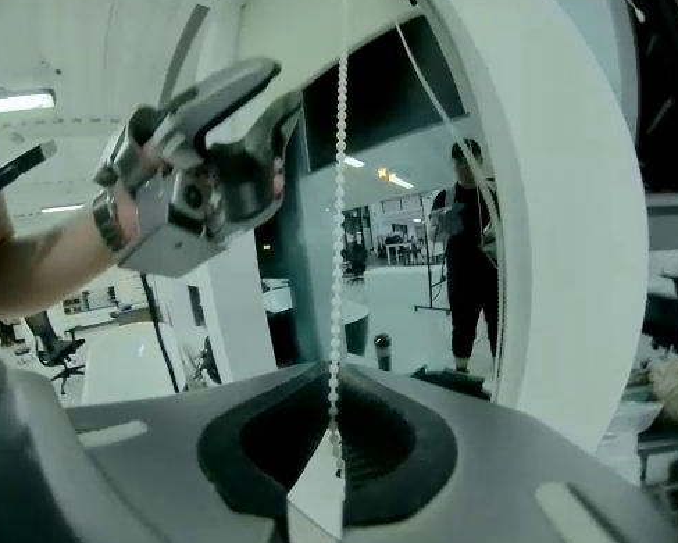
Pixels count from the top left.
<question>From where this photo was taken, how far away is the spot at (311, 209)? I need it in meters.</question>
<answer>around 0.936 metres</answer>
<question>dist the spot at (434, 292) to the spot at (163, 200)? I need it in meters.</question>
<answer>around 2.894 metres</answer>
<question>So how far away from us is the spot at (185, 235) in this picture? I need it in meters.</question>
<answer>around 0.126 metres</answer>
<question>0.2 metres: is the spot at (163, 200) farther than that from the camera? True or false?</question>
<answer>false</answer>
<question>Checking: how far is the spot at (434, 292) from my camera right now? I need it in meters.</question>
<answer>around 2.632 metres</answer>
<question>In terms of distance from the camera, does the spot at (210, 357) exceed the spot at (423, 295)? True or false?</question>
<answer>false</answer>
